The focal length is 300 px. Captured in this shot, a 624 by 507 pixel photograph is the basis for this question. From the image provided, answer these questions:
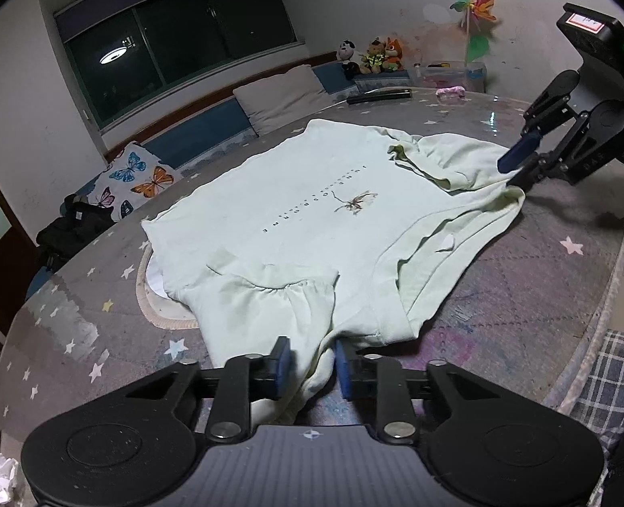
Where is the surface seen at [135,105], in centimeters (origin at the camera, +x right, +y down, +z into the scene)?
(-150.8, -130.0, 200.9)

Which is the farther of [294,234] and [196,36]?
[196,36]

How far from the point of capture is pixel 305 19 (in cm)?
218.7

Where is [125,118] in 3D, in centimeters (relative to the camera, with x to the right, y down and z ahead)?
(-152.5, -113.2, 192.3)

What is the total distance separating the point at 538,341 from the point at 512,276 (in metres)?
0.054

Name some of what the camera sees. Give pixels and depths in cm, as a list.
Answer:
- blue bench (198,138): 173.5 cm
- black remote (379,96): 63.9 cm
- butterfly-print cushion (130,182): 139.9 cm
- pale green T-shirt (295,214): 31.8 cm

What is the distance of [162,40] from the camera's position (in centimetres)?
188.9

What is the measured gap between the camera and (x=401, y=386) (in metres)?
0.080

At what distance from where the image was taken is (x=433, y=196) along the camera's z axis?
26.4 cm

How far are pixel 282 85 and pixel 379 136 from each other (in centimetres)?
165.4

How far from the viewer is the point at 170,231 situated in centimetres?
39.5

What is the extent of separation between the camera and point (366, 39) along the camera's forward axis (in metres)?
1.848

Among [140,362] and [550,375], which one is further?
[140,362]

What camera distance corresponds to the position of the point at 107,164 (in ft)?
5.528

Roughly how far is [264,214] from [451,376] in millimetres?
289

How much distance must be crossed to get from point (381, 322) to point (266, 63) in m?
2.857

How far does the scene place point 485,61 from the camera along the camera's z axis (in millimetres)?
1243

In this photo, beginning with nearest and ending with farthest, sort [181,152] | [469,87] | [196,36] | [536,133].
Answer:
[536,133] → [469,87] → [181,152] → [196,36]
